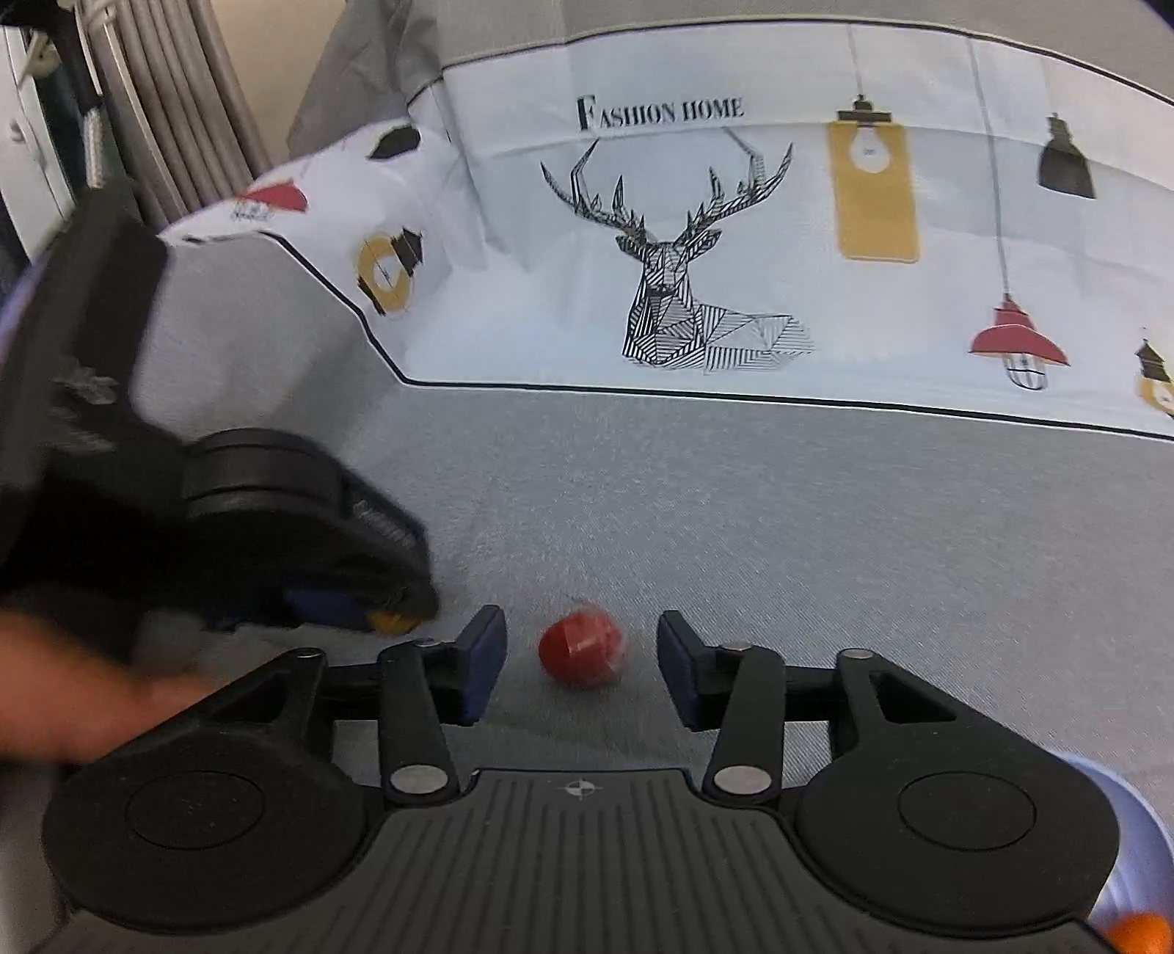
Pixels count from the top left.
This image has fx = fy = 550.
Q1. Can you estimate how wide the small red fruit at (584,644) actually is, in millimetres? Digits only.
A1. 33

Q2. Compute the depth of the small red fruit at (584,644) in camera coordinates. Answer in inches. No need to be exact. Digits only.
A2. 8

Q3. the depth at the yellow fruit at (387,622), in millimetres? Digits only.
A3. 227

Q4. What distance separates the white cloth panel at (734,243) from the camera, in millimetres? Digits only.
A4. 350

